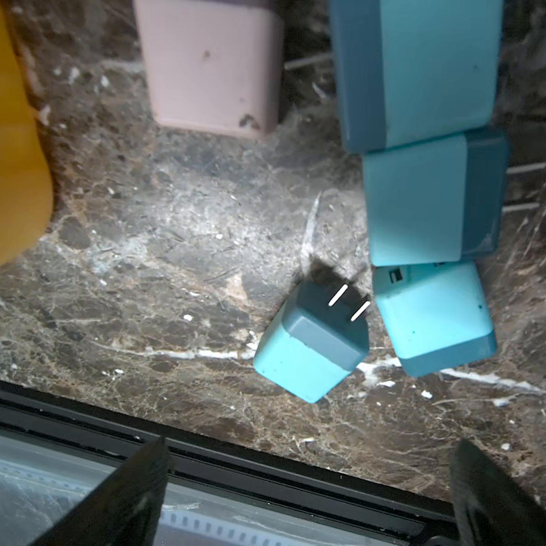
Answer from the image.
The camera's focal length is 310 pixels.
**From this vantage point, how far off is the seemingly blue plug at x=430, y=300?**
I'd estimate 123 mm.

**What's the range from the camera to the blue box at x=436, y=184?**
Roughly 101 mm from the viewpoint.

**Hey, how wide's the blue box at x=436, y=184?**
It measures about 45 mm.

